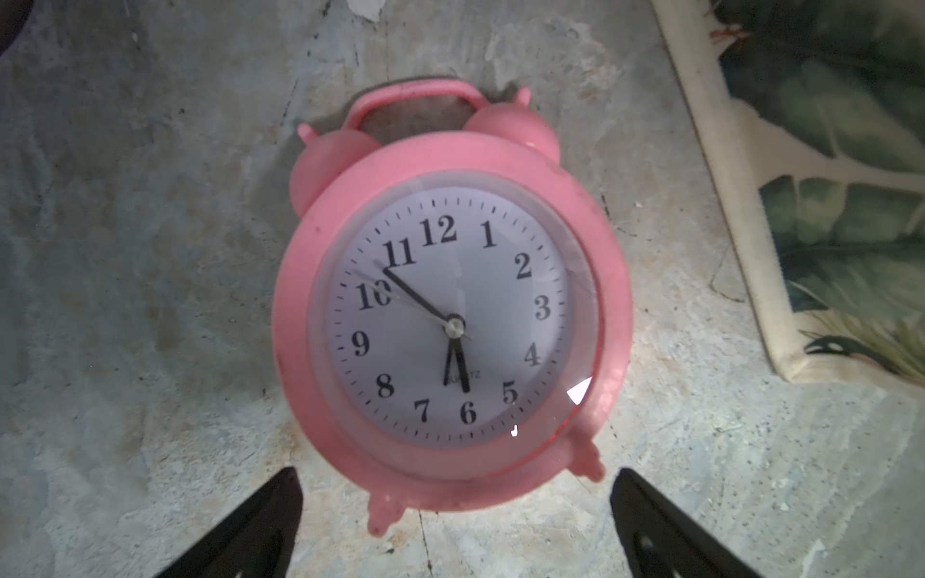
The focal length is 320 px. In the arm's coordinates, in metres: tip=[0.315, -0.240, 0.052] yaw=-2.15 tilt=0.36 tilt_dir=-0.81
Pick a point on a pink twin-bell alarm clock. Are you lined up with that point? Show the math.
Pink twin-bell alarm clock: pixel (451, 310)
Where the gripper would land: (454, 458)
Gap right in the picture ≈ 0.000 m
Gap up in the picture ≈ 0.044 m
Picture right, in the arm's axes = (cos(yaw), sin(yaw)) = (cos(-2.15), sin(-2.15)) = (-0.547, -0.837)
Picture up, in the arm's axes = (-sin(yaw), cos(yaw)) = (0.837, -0.547)
Move = gap right · picture right + gap up · picture up = 0.000 · (-0.547, -0.837) + 0.044 · (0.837, -0.547) = (0.037, -0.024) m
Goal = tip + move = (0.315, -0.240) + (0.037, -0.024) = (0.352, -0.264) m
Distance to move = √(0.037² + (-0.024)²) = 0.044 m
Lined up (within 0.02 m)? 0.044 ≥ 0.02, so no
